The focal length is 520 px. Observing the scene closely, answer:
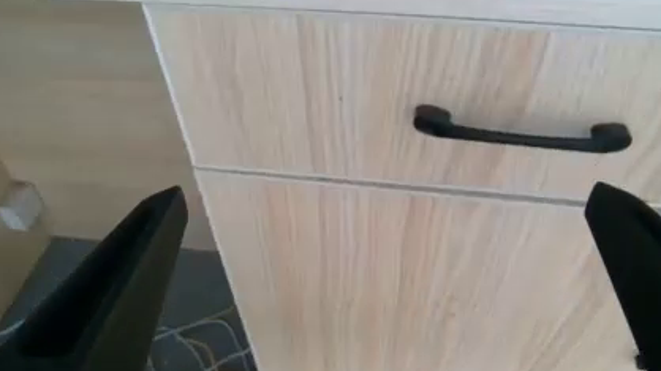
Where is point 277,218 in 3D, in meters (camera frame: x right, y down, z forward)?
(-0.044, 0.029, 0.433)

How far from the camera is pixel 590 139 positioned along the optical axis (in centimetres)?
30.9

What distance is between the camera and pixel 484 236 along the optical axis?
1.351 ft

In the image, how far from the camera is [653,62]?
27.7 cm

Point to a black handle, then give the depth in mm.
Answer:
(524,134), 311 mm

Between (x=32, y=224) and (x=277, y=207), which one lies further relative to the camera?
(x=32, y=224)

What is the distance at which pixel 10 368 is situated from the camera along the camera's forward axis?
7.0 centimetres

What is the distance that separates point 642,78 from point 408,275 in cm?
25.2

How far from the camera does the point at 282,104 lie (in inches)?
13.30

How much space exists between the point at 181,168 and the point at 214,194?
656 millimetres

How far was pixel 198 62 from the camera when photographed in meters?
0.32

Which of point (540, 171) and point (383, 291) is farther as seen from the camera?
point (383, 291)

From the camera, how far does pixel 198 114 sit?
14.00 inches

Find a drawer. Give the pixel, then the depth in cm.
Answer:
[513, 81], 29.9 cm

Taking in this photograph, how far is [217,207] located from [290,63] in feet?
0.54

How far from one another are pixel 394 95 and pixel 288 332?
34.9 cm

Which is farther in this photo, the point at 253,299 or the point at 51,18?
the point at 51,18

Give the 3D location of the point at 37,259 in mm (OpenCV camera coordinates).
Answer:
(-733, 189, 1312)

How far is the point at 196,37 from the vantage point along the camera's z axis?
307mm
